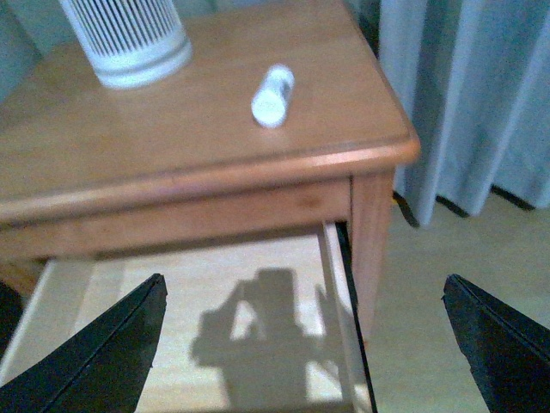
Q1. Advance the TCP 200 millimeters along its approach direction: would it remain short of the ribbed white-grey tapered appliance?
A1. Yes.

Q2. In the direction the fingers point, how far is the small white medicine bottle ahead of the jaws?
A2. 226 millimeters.

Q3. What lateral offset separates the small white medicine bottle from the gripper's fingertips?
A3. 11 millimeters left.

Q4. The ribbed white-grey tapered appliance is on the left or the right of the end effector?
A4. Left.

